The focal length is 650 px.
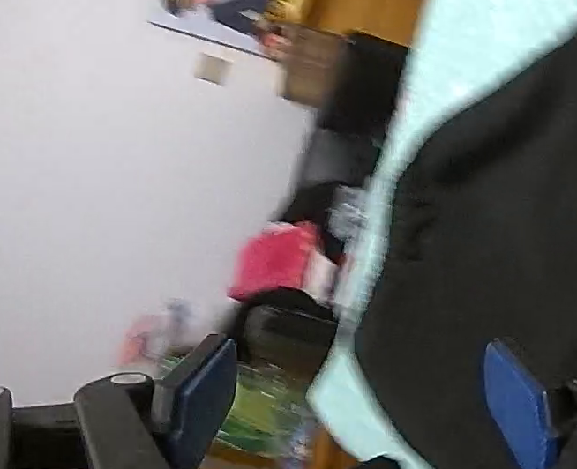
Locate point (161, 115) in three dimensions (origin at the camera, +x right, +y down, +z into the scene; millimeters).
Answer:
(-403, -368, 2026)

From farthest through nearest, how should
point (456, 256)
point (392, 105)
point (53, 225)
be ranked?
point (53, 225) → point (392, 105) → point (456, 256)

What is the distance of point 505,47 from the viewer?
0.553 meters

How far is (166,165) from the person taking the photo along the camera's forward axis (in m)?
2.008

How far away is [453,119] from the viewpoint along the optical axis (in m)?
0.469

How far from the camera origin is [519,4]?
0.549 meters

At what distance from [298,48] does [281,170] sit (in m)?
0.429

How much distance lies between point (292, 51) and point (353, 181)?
41.4cm

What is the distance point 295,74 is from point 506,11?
1.371 m

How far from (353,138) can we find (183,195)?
57.4 centimetres

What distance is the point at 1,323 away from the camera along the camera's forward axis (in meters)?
1.896

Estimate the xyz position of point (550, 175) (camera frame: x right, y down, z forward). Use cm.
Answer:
(14.0, -3.1, 33.3)

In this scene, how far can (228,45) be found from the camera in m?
2.057

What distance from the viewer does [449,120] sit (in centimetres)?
47.9

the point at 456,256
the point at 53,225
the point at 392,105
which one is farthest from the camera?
the point at 53,225

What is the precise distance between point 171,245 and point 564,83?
1.723 m

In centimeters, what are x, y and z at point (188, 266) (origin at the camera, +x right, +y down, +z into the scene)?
(-30.3, 9.8, 197.0)

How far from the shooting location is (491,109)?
0.415m

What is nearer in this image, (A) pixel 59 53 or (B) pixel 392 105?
(B) pixel 392 105

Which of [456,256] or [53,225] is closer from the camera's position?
[456,256]

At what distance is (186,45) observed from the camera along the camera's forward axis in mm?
2058

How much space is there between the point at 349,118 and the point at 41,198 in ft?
3.243
